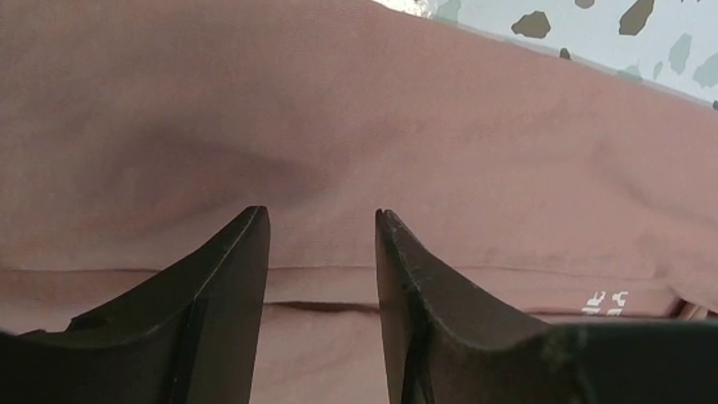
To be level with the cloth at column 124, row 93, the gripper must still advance 0.028 m.
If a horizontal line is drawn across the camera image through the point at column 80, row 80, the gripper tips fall below it.
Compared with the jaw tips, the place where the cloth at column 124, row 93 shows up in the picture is higher.
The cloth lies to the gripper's left.
